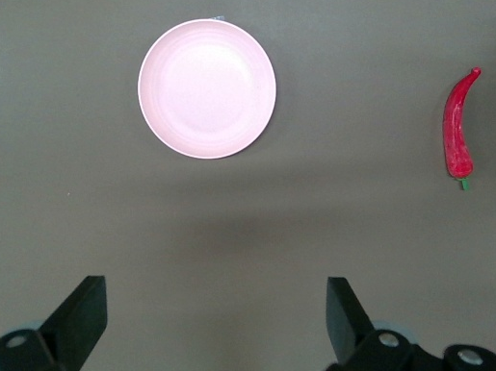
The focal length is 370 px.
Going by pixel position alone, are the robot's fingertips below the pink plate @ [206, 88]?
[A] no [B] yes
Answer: [B] yes
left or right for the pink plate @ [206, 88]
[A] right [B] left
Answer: [B] left
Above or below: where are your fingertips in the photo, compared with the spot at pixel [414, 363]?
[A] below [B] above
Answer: [B] above
